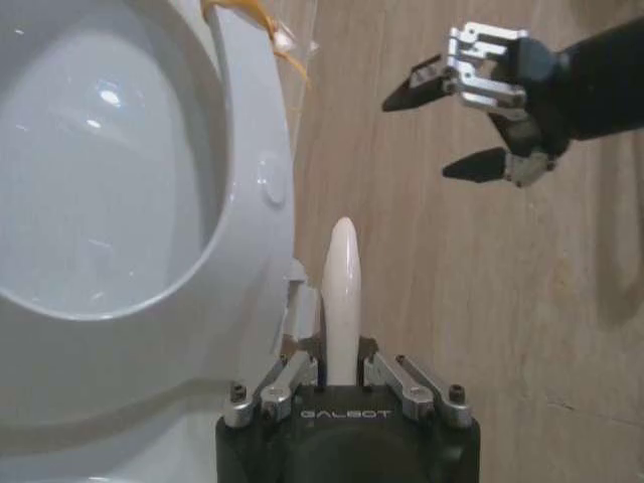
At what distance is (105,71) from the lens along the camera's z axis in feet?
1.09

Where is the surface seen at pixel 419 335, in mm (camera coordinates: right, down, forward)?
(163, 115, 569)

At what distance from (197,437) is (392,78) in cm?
65.1

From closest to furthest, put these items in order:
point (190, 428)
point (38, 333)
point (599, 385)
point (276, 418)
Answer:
point (276, 418) → point (38, 333) → point (190, 428) → point (599, 385)

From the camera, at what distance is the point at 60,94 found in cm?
30.2

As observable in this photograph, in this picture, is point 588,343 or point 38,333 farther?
point 588,343

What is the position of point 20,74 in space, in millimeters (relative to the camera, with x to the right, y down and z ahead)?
(-262, -111, 281)

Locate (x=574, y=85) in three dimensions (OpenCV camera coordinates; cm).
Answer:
(15.8, -7.7, 20.6)

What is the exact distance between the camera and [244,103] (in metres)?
0.34

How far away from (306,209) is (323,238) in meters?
0.08

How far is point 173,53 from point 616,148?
23.26 inches

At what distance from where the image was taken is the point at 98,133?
1.054 feet

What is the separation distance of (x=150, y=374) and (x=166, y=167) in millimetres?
175

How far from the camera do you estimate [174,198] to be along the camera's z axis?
1.213 feet

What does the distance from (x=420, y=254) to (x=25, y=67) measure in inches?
21.70

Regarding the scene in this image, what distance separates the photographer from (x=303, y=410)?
12.2 centimetres

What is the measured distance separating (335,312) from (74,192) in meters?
0.28

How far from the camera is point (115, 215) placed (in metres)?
0.32

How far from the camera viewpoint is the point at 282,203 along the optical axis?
13.90 inches

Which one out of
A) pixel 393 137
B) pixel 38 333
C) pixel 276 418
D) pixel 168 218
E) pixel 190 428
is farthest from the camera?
pixel 393 137

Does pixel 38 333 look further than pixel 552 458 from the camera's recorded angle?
No

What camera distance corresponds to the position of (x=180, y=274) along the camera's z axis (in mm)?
364
